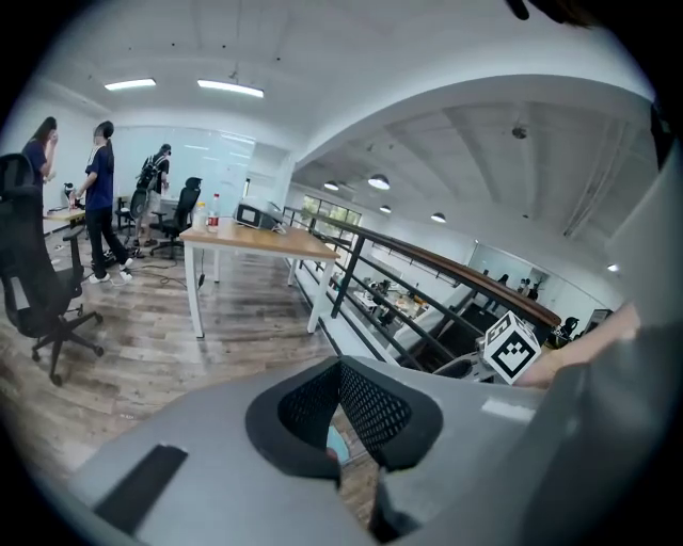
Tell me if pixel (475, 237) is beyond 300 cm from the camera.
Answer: Yep.
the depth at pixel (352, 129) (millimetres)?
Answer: 1587 mm.
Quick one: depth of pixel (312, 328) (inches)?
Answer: 55.9 in.
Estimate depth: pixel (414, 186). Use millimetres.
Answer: 5479 mm.
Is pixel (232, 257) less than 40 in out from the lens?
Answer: Nope.
